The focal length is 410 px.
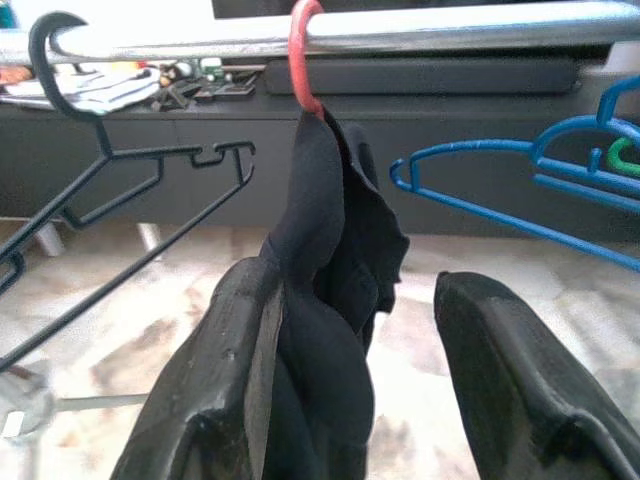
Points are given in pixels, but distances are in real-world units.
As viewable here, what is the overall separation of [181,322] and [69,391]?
309 millimetres

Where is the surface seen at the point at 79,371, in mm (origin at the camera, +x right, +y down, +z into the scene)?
(-625, 338, 1045)

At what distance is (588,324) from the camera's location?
1118 millimetres

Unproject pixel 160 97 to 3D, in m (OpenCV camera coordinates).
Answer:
(-0.443, -0.393, 1.114)

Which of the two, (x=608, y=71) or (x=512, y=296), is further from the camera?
(x=608, y=71)

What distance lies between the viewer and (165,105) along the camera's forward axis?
1.044 metres

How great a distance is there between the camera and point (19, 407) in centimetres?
61.6

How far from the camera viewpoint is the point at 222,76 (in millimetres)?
1271

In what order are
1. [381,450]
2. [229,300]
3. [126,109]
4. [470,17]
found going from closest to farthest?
[229,300] → [470,17] → [381,450] → [126,109]

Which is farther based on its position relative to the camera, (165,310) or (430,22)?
(165,310)

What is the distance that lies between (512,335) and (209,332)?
1.97 inches

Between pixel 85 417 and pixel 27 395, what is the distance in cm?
36.3

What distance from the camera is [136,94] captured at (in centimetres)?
109.7

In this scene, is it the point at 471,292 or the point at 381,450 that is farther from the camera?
the point at 381,450

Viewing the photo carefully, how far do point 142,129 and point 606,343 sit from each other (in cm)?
133.8

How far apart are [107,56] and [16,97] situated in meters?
1.061

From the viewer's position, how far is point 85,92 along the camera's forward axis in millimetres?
1045

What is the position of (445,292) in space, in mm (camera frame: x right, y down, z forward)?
(28, 12, 92)

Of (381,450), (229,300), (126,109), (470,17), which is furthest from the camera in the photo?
(126,109)

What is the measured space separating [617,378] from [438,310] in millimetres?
1159

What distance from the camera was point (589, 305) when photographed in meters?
1.180

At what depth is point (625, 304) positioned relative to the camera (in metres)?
1.178

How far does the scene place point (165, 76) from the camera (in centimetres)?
124.1
